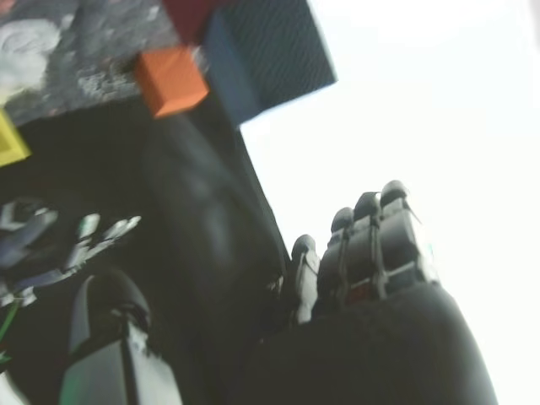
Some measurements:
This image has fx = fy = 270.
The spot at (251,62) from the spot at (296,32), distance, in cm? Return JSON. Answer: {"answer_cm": 2.8}
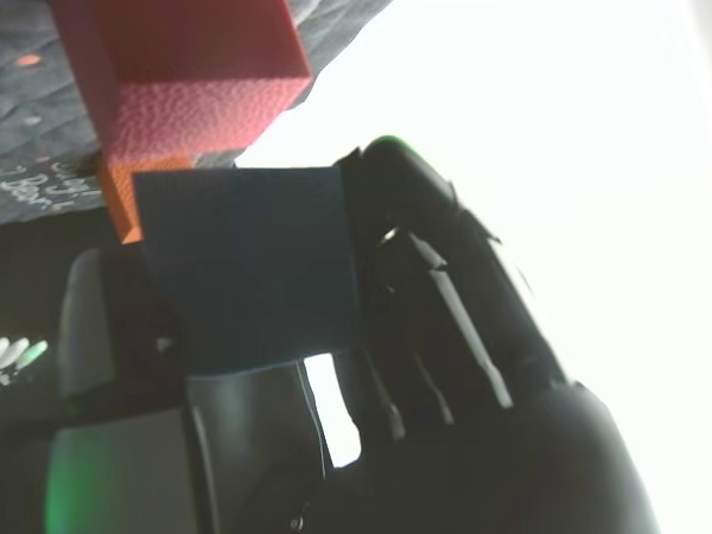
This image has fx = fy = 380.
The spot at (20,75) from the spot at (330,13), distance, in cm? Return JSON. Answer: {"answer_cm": 13.7}
